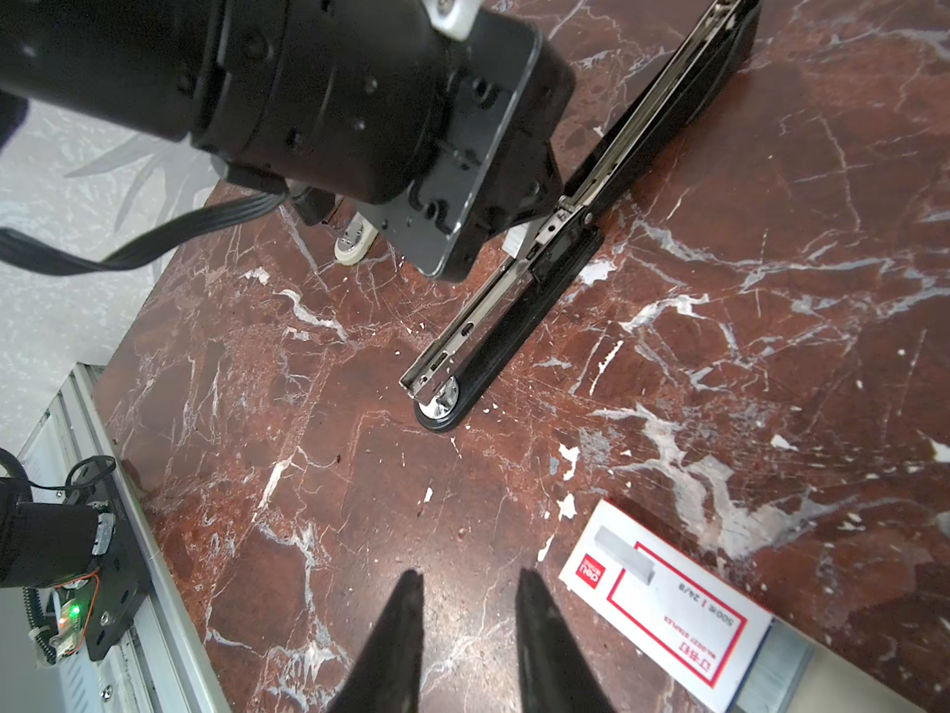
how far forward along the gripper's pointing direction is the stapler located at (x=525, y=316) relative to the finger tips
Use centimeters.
16.3 cm
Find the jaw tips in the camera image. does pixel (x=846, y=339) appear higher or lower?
higher
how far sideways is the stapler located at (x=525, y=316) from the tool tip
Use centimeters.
right 3.9 cm
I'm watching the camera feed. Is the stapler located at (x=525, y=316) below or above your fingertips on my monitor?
above
